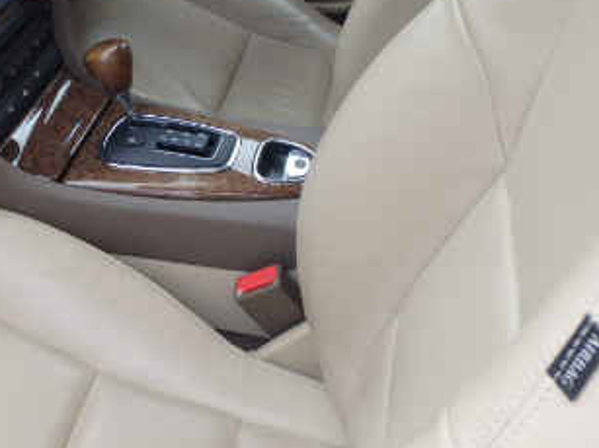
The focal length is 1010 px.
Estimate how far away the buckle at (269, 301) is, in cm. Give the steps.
Endpoints: (253, 270), (284, 332)
True size: about 6.3 cm
Size in the image = sqrt((284 - 253)^2 + (332 - 270)^2) = 69 px
Distance from the camera = focal length * true size / size in the image = 1010 * 6.3 / 69 = 92.2 cm
